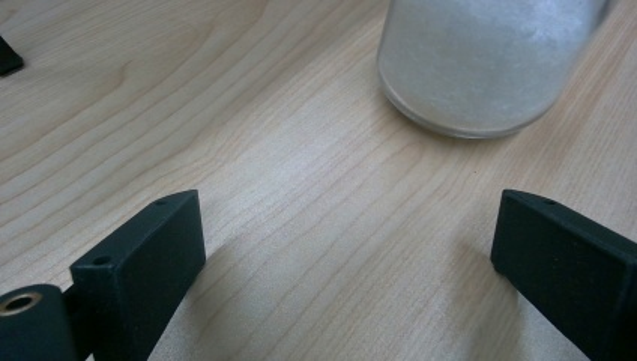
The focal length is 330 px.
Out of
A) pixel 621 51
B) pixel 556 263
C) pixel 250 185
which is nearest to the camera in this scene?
pixel 556 263

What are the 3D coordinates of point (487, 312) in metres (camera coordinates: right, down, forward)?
(0.059, 0.045, 0.112)

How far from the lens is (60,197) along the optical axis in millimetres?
143

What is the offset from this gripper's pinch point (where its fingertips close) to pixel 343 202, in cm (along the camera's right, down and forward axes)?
(0.1, 0.2, 2.5)

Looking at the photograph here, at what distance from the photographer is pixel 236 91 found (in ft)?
0.608

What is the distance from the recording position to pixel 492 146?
0.154 m

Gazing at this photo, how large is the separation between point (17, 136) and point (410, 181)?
0.197 m

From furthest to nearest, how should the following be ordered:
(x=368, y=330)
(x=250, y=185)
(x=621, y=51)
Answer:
(x=621, y=51)
(x=250, y=185)
(x=368, y=330)

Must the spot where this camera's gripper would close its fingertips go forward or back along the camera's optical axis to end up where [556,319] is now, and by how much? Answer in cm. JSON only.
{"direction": "back", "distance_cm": 3.8}

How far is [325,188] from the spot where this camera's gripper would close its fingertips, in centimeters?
3.0

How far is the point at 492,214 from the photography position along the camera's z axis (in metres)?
0.133

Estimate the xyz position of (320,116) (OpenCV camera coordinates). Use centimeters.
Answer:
(0.1, -3.4, 17.0)

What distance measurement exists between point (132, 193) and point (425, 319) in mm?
131

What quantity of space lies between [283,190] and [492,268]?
8.7 centimetres

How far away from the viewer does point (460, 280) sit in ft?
0.389

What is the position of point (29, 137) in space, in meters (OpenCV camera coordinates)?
(-0.147, -0.022, 0.164)

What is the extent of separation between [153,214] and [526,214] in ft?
0.302

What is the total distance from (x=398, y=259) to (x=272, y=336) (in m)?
0.053

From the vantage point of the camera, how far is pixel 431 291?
11.7cm

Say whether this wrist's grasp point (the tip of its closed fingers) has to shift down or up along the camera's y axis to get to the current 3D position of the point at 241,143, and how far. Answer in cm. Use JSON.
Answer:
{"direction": "up", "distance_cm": 2.6}

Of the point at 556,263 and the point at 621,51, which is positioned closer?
the point at 556,263

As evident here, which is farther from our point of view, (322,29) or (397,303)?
(322,29)

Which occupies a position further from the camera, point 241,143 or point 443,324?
point 241,143

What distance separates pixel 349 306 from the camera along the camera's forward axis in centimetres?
11.5

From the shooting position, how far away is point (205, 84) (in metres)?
0.190

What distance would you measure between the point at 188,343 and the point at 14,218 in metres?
0.098

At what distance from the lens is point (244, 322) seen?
0.367 feet
